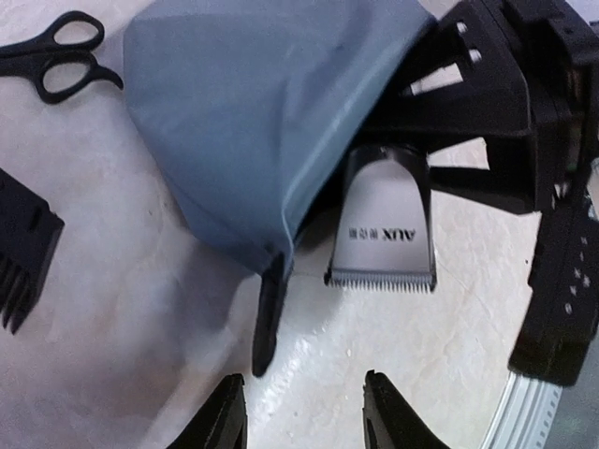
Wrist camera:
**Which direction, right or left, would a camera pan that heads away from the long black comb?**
Right.

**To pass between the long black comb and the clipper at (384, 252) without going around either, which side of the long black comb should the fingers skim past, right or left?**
Right.

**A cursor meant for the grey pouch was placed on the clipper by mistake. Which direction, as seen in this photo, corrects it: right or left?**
Left.

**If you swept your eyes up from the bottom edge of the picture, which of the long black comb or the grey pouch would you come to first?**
The long black comb.

